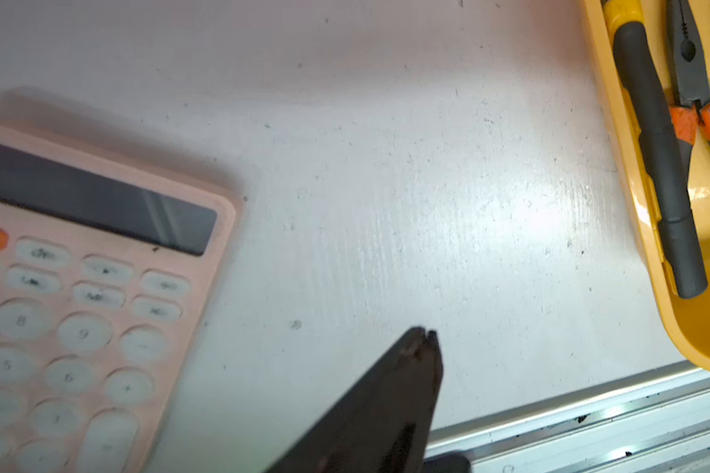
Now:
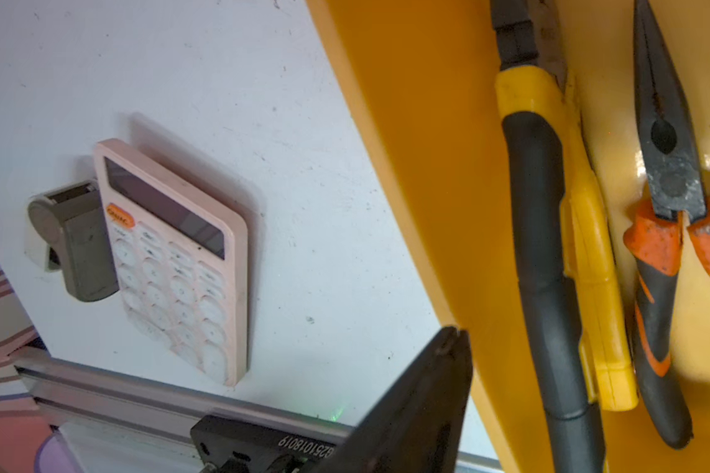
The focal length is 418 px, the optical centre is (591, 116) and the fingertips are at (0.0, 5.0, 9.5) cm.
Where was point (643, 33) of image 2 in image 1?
out of view
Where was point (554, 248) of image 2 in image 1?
[659, 108]
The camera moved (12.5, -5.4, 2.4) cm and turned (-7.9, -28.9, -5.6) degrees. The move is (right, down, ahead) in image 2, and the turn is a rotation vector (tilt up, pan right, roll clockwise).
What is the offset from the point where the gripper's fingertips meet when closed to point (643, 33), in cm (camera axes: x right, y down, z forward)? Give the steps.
Match in image 1: out of view, so can't triangulate
Depth: about 12.6 cm
Right of the camera = (x - centre x) * depth / focal length = (643 - 591) * 12.6 / 418 = 1.6 cm
Down from the camera = (y - centre y) * depth / focal length = (33 - 116) * 12.6 / 418 = -2.5 cm
Offset = (right, down, depth) - fingertips = (1.6, -2.5, 12.6) - (0.0, 5.0, 9.5) = (1.6, -7.5, 3.1) cm
Between the fingers? no
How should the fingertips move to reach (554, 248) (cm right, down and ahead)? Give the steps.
Match in image 1: (659, 108)
Lens distortion: small
Without the rotation = (659, 108) rotated by (7.9, 28.9, 5.6) degrees = (926, 60)
Parallax in x = 926 - 554 = 372 px
Pixels from centre = 926 - 591 = 335 px
Depth = (focal length * move right - pixels from centre * move ahead) / parallax = (418 * 12.5 - 335 * 2.4) / 372 = (5225 - 804) / 372 = 4421 / 372 = 11.9 cm
Right of the camera: about -1.0 cm
Down from the camera: about 3.5 cm
Offset = (right, down, depth) - fingertips = (-1.0, 3.5, 11.9) - (0.0, 5.0, 9.5) = (-1.0, -1.5, 2.4) cm
Between the fingers? no
